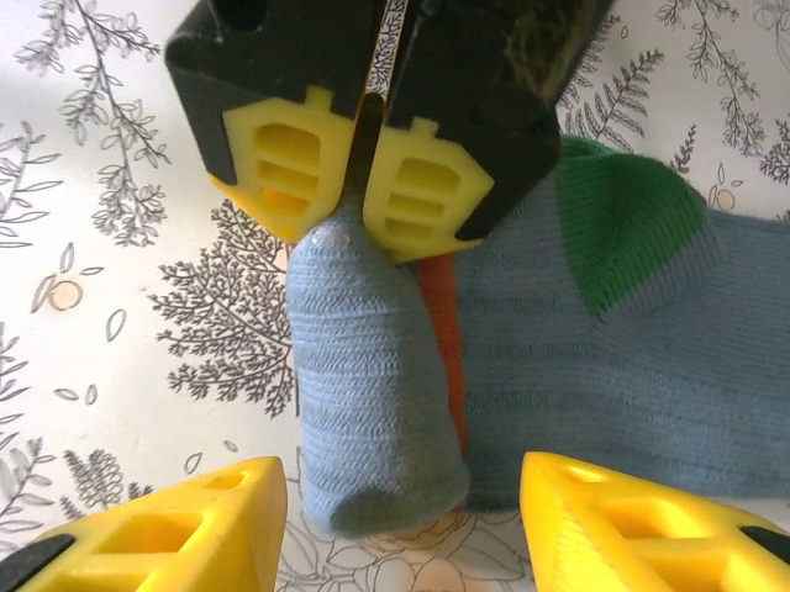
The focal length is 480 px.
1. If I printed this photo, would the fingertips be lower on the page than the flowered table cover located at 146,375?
Yes
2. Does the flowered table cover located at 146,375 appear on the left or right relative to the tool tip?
Left
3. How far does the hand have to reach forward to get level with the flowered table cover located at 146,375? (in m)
0.032 meters
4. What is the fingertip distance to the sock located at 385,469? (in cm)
0.6 centimeters
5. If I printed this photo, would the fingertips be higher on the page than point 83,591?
Yes
